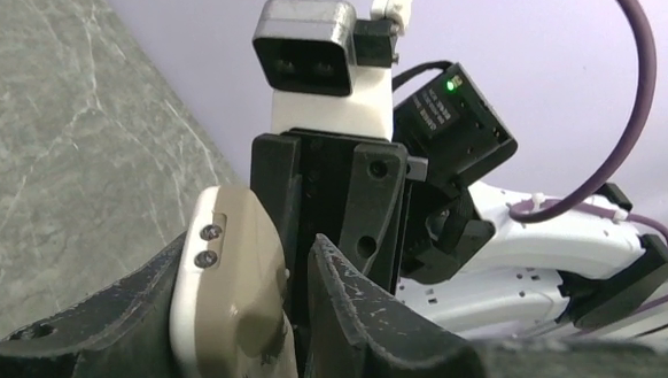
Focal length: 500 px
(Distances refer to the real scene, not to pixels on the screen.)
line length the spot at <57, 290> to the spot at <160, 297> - 379 mm
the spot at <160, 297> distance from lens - 93 mm
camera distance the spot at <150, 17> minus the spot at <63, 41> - 168 mm
